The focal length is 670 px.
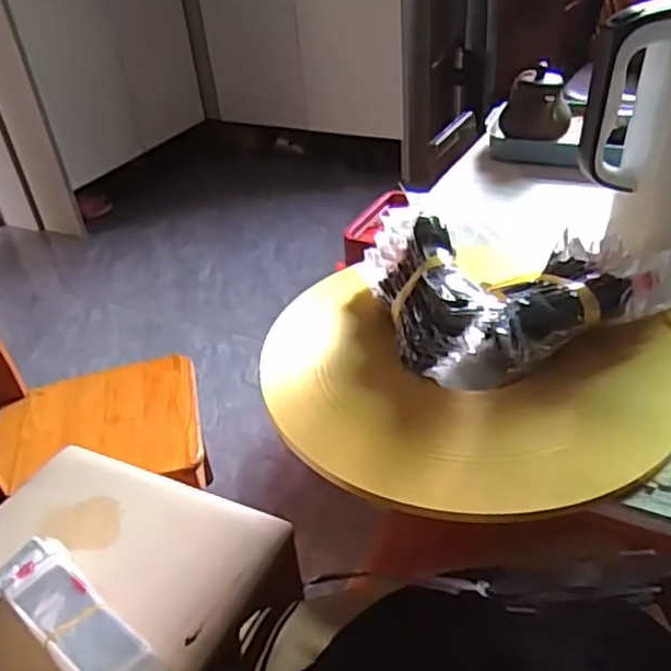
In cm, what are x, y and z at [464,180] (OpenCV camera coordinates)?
(18.1, -21.5, 94.5)

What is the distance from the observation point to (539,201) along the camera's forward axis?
0.879 m

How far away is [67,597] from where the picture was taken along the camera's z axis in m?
0.618

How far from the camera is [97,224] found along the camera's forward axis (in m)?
2.497

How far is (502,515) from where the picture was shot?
1.555 feet

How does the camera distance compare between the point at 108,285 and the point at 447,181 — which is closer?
the point at 447,181

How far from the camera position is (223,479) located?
50.67 inches

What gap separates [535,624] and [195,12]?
2496 millimetres

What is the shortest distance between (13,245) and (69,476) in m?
1.755

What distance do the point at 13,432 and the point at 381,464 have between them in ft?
2.361

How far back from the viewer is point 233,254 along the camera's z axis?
2054mm

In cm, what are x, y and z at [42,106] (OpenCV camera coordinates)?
(-85.2, -66.3, 206.1)

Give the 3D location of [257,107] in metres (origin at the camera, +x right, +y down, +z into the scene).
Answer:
(-0.279, -0.823, 2.525)

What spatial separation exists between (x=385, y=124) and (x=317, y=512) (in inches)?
59.76

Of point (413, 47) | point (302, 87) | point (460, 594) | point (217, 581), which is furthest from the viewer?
point (302, 87)

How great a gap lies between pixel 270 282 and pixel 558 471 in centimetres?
146.9

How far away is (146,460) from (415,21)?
5.633 feet

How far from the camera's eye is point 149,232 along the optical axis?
2.220 meters

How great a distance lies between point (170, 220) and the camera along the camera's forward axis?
7.451 feet

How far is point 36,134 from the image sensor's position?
6.918 feet

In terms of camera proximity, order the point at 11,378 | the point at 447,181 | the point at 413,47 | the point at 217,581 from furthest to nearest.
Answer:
the point at 413,47 → the point at 11,378 → the point at 447,181 → the point at 217,581

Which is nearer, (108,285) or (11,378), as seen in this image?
(11,378)
